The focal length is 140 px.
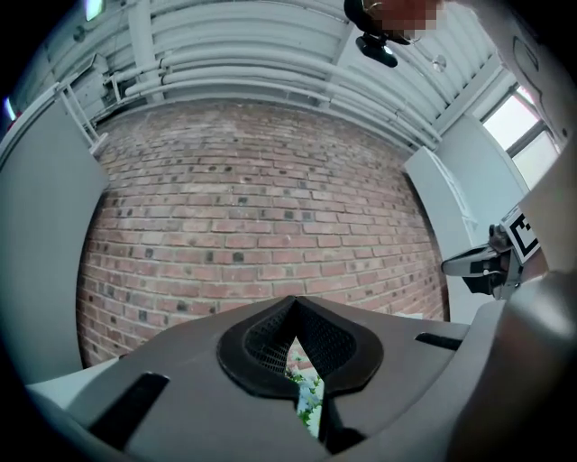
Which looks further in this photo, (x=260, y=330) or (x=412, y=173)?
(x=412, y=173)

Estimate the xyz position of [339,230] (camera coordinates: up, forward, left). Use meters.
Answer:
(0.000, 0.604, -0.218)

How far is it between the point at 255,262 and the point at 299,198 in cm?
33.8

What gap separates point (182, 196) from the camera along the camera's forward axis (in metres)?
0.479

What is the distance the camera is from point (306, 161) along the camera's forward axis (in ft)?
2.351

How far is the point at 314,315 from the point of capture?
8.3 centimetres

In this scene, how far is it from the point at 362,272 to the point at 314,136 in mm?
911

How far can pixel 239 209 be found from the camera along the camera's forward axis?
0.522 meters

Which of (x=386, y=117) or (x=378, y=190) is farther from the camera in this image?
(x=386, y=117)

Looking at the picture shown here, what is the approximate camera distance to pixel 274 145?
710mm

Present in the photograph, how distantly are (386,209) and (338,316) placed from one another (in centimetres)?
89.9

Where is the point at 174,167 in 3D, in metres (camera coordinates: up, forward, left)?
(0.312, 0.514, 0.577)

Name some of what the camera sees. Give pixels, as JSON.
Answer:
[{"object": "flowers", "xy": [310, 397]}]

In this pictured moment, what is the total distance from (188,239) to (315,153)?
0.797 meters

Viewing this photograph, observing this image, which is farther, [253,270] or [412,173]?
[412,173]

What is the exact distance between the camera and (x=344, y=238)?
59.6cm

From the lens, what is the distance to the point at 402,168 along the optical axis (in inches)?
42.17

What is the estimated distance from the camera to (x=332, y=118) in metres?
1.068
